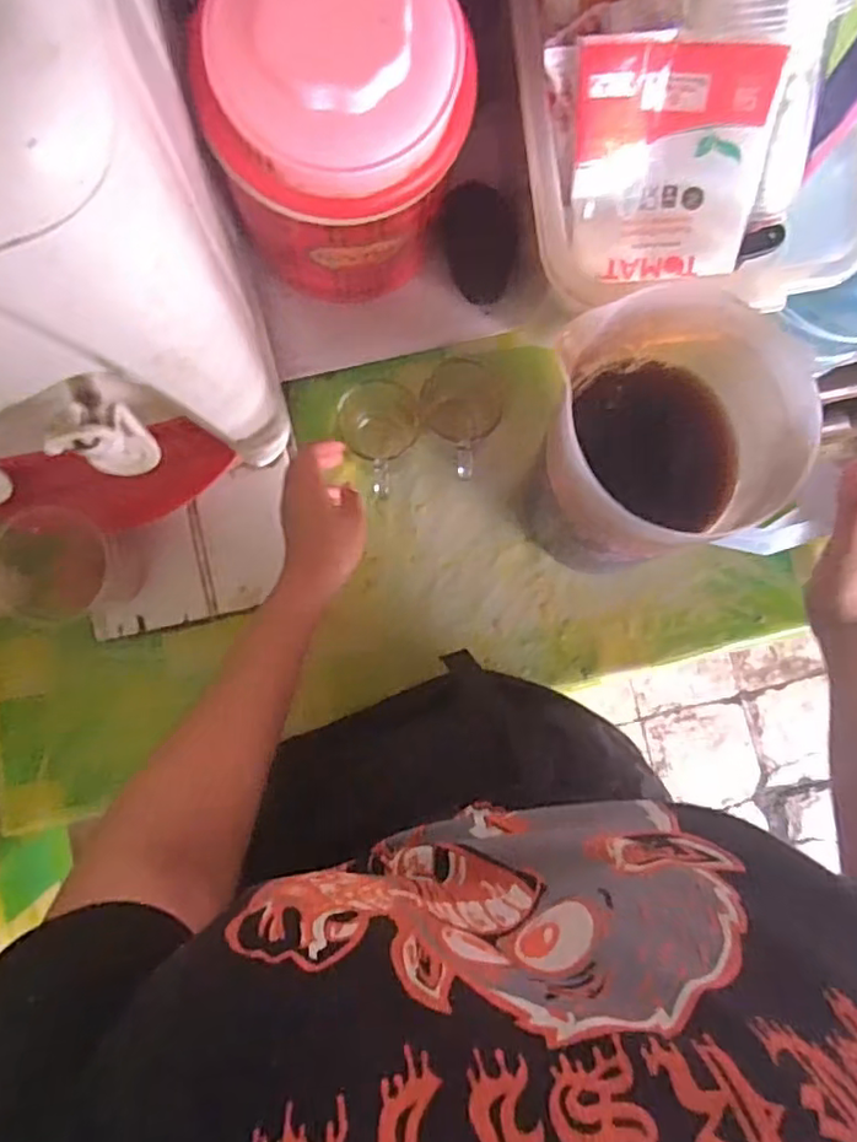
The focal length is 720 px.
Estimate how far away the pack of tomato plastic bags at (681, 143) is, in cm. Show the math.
Opposite edges: (665, 30), (665, 281)
True size ≈ 17.4 cm
Size in the image = 281 − 30 = 251 px
Depth = focal length × true size ÷ size in the image = 720 × 17.4 ÷ 251 = 49.9 cm
